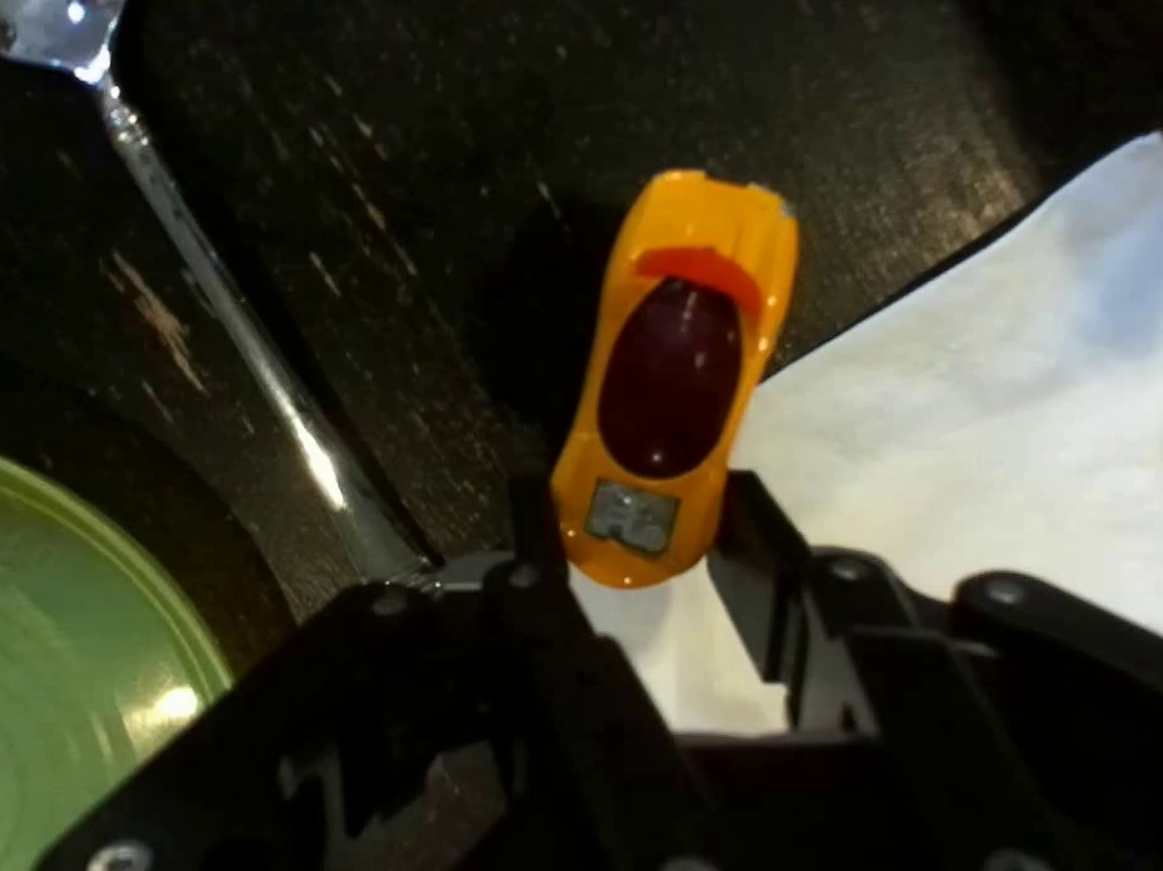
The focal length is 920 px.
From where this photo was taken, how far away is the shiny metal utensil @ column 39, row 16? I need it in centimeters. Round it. 17 cm
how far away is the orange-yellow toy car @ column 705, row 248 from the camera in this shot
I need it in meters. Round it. 0.15 m
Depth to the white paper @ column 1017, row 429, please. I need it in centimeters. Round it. 19 cm
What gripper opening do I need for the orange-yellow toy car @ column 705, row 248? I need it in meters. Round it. 0.03 m
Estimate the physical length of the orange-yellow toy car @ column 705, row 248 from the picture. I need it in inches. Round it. 3 in
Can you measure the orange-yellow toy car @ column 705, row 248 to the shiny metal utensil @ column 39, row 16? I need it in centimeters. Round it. 13 cm
